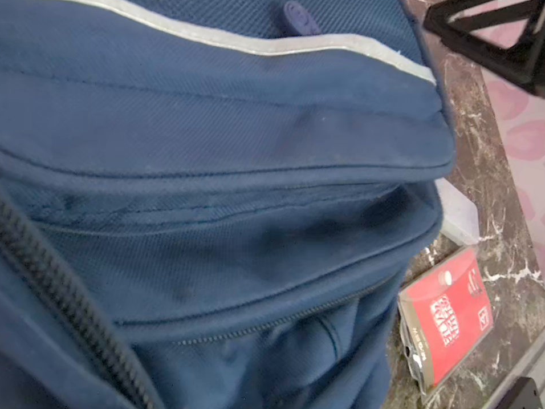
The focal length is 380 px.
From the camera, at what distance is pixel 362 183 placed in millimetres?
173

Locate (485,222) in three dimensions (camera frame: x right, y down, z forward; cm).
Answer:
(23.7, 2.1, 53.7)

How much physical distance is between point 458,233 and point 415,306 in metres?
0.11

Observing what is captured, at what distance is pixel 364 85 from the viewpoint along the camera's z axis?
0.591ft

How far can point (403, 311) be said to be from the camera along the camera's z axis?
1.148 ft

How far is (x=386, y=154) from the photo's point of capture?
0.18 m

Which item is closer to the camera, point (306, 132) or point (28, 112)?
point (28, 112)

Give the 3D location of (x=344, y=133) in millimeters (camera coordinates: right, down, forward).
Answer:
(26, -26, 167)

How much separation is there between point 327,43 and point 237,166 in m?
0.07

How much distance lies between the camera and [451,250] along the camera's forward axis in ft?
1.50

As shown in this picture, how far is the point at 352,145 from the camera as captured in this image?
0.17 m

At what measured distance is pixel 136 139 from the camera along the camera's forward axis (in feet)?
0.33

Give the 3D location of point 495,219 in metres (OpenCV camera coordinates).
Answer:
(0.260, 0.019, 0.565)

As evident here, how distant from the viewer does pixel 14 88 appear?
3.09 inches

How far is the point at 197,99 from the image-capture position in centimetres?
12.1

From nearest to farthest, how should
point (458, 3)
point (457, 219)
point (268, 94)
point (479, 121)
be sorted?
point (268, 94) → point (458, 3) → point (457, 219) → point (479, 121)

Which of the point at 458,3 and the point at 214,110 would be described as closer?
the point at 214,110

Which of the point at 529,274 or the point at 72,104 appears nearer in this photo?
the point at 72,104

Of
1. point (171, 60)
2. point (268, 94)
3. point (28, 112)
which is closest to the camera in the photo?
point (28, 112)

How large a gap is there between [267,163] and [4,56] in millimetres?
85

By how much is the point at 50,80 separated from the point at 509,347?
55.2 cm

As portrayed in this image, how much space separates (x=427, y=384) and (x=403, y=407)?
0.03 m
